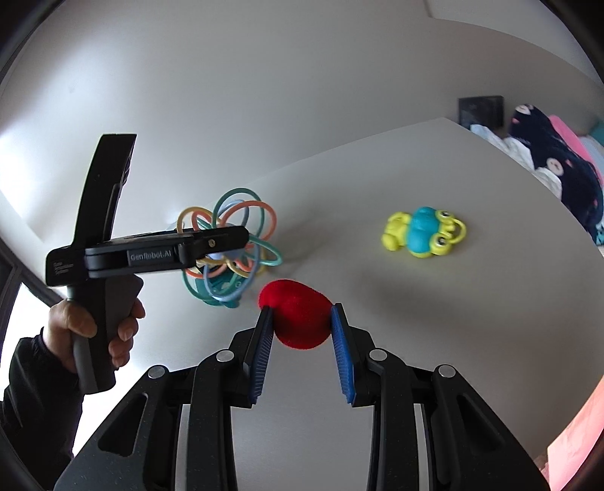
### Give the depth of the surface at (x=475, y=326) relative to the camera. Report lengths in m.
0.132 metres

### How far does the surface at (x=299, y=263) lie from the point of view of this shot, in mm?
227 millimetres

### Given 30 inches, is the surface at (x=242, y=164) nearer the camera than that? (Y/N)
Y

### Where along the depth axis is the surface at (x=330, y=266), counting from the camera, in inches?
8.4 inches

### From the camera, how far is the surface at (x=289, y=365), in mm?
168 millimetres

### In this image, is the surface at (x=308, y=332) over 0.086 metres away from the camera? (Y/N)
Y

